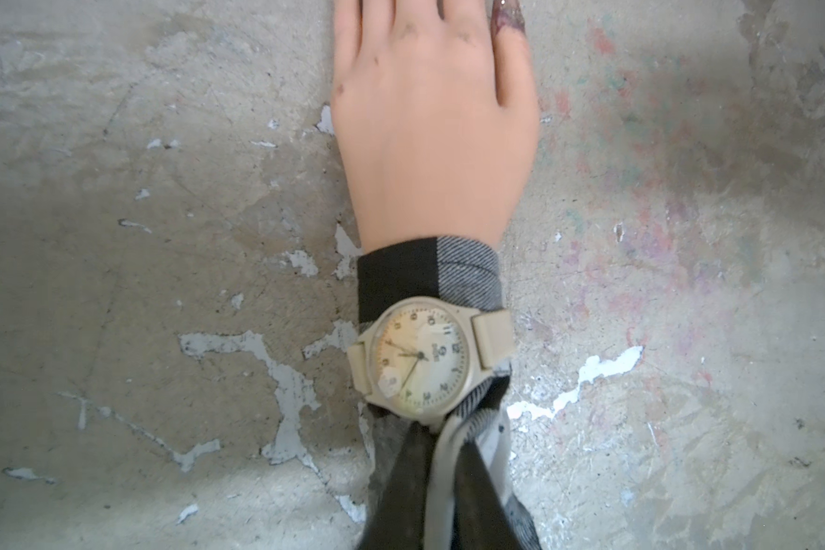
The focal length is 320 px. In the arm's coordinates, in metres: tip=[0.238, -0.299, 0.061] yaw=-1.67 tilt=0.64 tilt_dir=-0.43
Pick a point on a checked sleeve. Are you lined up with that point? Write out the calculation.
Checked sleeve: pixel (423, 273)
Spot straight below the gripper: (441, 441)
Gap right in the picture ≈ -0.006 m
Gap up in the picture ≈ 0.047 m
Picture right, in the arm's axes = (cos(yaw), sin(yaw)) = (cos(-1.67), sin(-1.67)) = (-0.099, -0.995)
Picture up, in the arm's axes = (-sin(yaw), cos(yaw)) = (0.995, -0.099)
Move = gap right × picture right + gap up × picture up = -0.006 × (-0.099, -0.995) + 0.047 × (0.995, -0.099) = (0.047, 0.001) m
Target = tip + move = (0.238, -0.299) + (0.047, 0.001) = (0.285, -0.298) m
Distance to move = √(0.047² + 0.001²) = 0.047 m
Lined up (within 0.02 m)? 0.047 ≥ 0.02, so no
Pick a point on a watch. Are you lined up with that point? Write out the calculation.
Watch: pixel (418, 359)
Spot straight below the gripper: (441, 441)
Gap right in the picture ≈ -0.007 m
Gap up in the picture ≈ 0.023 m
Picture right, in the arm's axes = (cos(yaw), sin(yaw)) = (cos(-1.67), sin(-1.67)) = (-0.099, -0.995)
Picture up, in the arm's axes = (-sin(yaw), cos(yaw)) = (0.995, -0.099)
Move = gap right × picture right + gap up × picture up = -0.007 × (-0.099, -0.995) + 0.023 × (0.995, -0.099) = (0.024, 0.005) m
Target = tip + move = (0.238, -0.299) + (0.024, 0.005) = (0.262, -0.294) m
Distance to move = √(0.024² + 0.005²) = 0.025 m
Lined up (within 0.02 m)? 0.025 ≥ 0.02, so no
